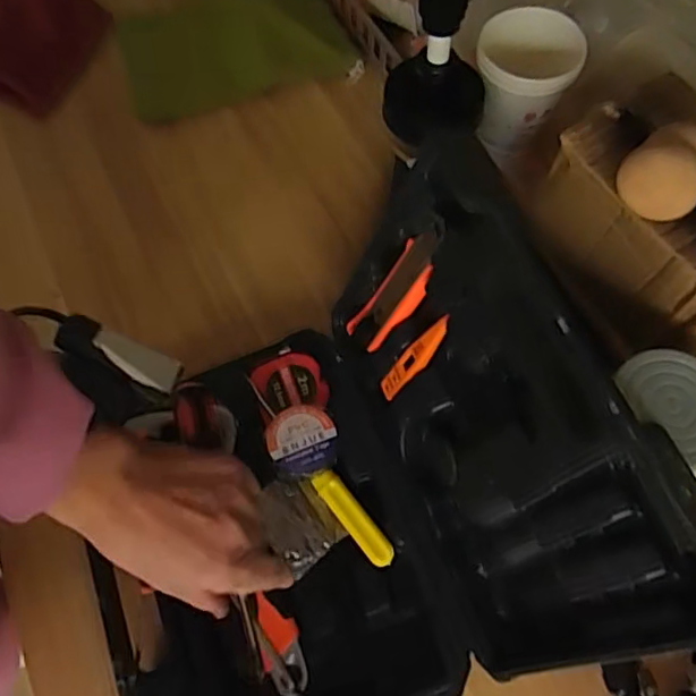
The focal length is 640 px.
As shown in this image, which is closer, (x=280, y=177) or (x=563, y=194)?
(x=563, y=194)

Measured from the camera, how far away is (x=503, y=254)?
0.315 metres

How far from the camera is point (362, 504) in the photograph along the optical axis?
18.62 inches

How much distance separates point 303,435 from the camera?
463 mm

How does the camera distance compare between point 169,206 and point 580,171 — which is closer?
point 580,171

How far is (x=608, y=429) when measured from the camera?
28.2cm

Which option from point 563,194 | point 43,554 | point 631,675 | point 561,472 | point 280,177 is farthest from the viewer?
point 280,177

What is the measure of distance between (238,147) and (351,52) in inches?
6.40

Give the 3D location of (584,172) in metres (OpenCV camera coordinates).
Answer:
(0.131, -0.098, 0.344)

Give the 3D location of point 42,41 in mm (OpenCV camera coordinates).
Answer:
(-330, -332, 665)

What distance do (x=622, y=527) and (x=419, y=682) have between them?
7.78 inches

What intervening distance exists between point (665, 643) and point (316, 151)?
489 millimetres

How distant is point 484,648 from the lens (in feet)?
1.392

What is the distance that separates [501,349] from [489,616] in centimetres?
19.7

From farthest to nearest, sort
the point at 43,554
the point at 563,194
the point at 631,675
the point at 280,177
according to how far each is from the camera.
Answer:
the point at 280,177 > the point at 43,554 > the point at 631,675 > the point at 563,194

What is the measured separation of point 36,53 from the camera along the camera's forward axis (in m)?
0.657

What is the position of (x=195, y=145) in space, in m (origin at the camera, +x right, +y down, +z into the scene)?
(-0.152, -0.203, 0.623)

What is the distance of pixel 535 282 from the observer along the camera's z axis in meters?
0.307

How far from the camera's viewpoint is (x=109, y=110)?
0.630 m

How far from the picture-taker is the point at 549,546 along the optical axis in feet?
1.166

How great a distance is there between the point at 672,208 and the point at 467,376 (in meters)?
0.146

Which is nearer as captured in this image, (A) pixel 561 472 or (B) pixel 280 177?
(A) pixel 561 472

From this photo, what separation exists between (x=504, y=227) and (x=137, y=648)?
14.23 inches
